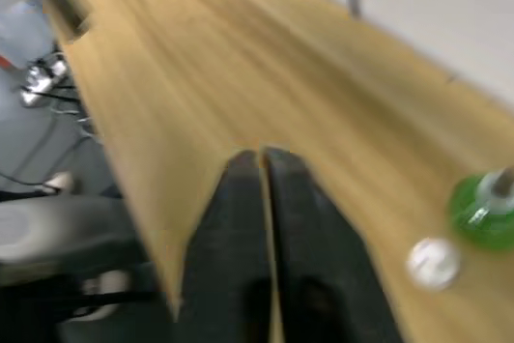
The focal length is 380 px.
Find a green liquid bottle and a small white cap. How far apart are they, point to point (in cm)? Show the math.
Green liquid bottle: at (491, 213), depth ≈ 22.0 cm
Small white cap: at (433, 264), depth ≈ 24.0 cm
Gap in the image plane ≈ 4.5 cm
Depth gap = 24.0 − 22.0 = 2.0 cm
Straight-line distance = √(gap in the image plane² + depth gap²) = √(4.5² + 2.0²) = 4.9 cm
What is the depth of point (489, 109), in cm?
29.2
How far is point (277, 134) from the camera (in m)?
0.339
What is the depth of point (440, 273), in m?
0.235
